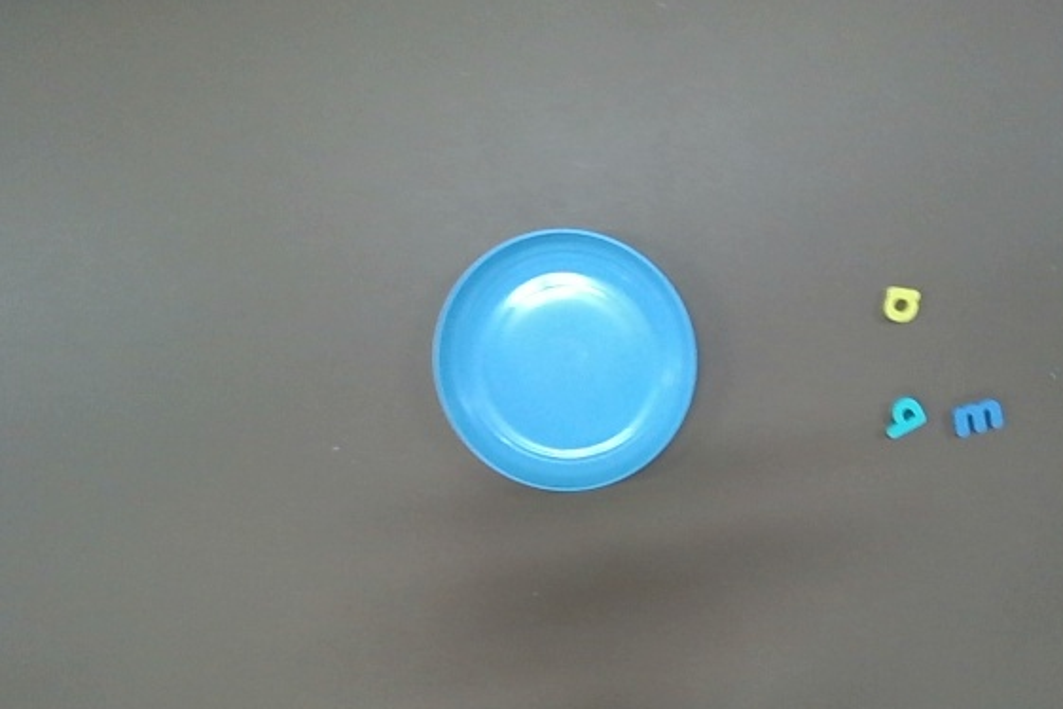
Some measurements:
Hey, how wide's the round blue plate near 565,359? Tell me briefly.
I'd estimate 19.9 centimetres.
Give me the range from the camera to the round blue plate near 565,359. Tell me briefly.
57.2 centimetres or so.
